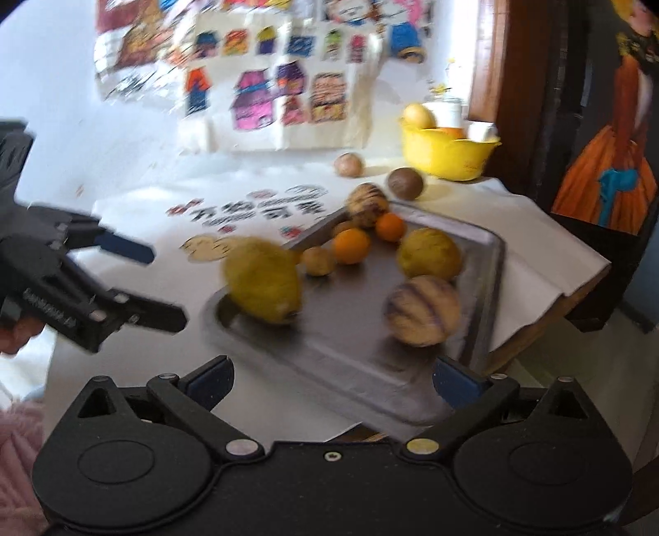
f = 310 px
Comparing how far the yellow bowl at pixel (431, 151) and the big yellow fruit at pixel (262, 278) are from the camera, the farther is the yellow bowl.
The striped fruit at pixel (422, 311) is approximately 5 cm in width.
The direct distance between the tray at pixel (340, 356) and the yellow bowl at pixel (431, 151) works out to 44 cm.
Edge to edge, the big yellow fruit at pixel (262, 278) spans 6 cm.
